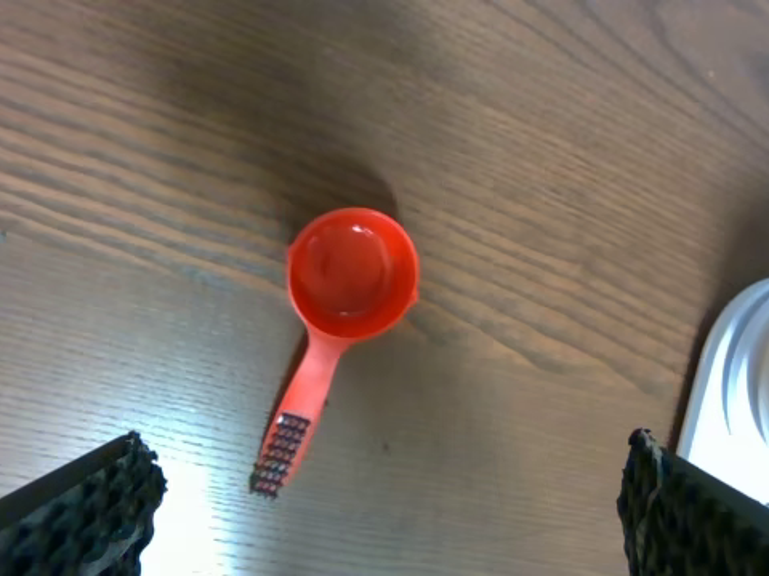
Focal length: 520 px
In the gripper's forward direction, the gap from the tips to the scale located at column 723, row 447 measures 19.6 cm.
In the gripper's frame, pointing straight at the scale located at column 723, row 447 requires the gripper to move down.
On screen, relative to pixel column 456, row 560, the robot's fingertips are higher.
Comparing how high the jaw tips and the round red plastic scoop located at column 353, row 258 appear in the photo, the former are lower.
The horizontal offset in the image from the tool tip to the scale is 22.2 cm right.
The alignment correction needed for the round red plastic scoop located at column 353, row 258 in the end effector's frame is 2.2 cm left and 3.5 cm down.
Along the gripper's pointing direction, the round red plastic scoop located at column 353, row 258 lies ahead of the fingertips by 18.2 cm.
